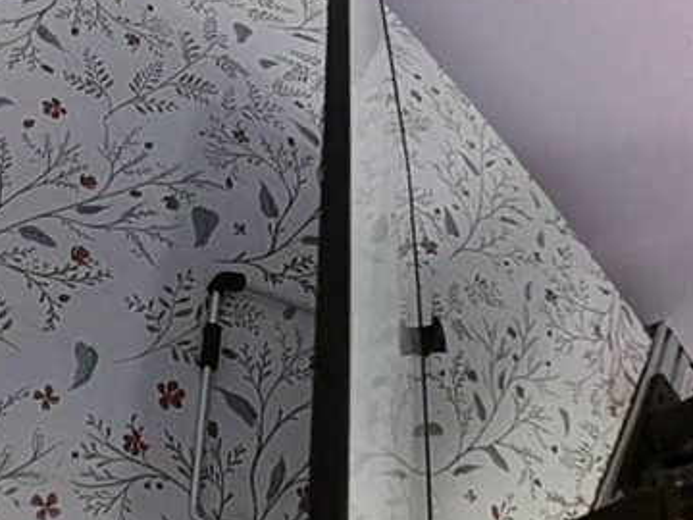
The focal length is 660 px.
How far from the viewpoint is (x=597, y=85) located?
70.3 cm

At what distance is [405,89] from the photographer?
0.672m

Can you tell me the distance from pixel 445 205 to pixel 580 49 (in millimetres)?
284

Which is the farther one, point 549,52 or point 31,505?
point 549,52

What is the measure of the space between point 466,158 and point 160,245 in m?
0.381

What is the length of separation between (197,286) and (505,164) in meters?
0.443

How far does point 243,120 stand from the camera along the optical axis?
1.600 ft

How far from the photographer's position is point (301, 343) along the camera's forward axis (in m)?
0.407

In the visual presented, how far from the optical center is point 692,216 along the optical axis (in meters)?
0.693

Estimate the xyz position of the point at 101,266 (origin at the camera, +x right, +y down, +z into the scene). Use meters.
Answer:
(-0.137, 0.003, 0.350)

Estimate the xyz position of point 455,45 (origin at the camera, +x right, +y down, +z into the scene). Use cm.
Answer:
(13.7, -26.9, 78.6)

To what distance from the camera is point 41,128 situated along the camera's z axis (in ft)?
1.220

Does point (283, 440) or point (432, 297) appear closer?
point (283, 440)

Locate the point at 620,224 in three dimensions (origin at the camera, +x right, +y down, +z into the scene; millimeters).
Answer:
(331, -44, 745)

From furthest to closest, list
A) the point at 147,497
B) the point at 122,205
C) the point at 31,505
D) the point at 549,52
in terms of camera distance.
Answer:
the point at 549,52
the point at 122,205
the point at 147,497
the point at 31,505

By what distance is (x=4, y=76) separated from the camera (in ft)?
1.221

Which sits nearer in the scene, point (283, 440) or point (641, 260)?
point (283, 440)

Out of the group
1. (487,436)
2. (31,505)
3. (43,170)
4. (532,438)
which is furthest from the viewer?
(532,438)

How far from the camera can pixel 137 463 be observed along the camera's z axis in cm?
30.3

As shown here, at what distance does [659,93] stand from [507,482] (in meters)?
0.472

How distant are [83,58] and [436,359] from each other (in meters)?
0.334

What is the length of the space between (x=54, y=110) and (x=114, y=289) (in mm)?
132

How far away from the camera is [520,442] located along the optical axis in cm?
48.5
